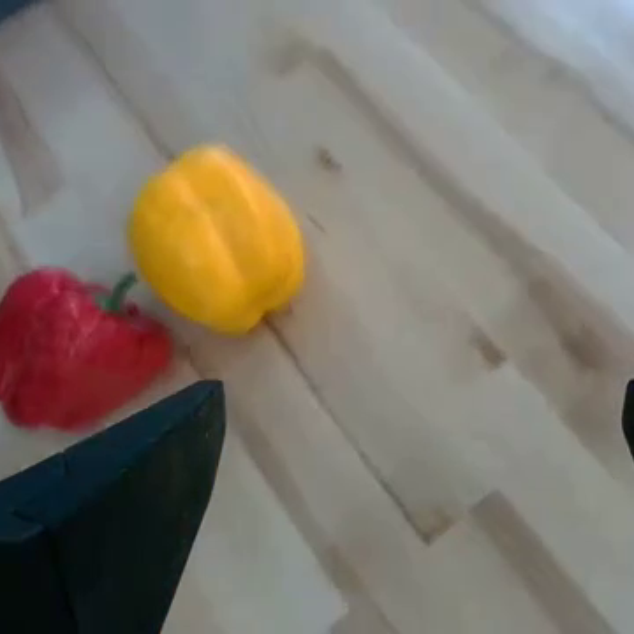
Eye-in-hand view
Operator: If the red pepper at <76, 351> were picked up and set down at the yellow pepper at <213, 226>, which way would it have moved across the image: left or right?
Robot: right
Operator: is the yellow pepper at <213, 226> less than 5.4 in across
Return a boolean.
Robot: true
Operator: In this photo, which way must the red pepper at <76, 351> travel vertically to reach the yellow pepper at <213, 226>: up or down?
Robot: up
